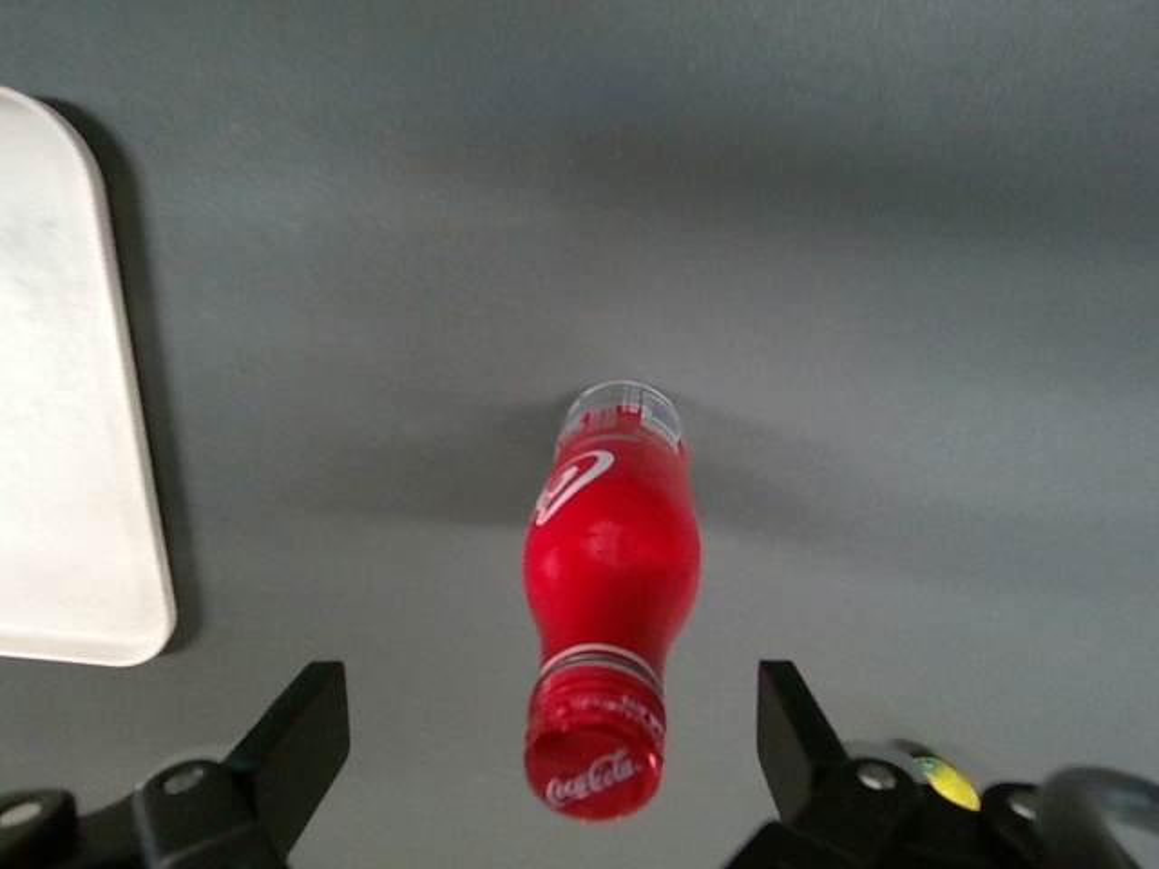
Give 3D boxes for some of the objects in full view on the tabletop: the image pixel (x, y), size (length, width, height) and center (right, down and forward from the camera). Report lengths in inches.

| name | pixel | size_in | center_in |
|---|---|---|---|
| red coca-cola bottle | [611, 565] | [1.6, 1.5, 7.2] | [0.5, 0.8, 8.2] |

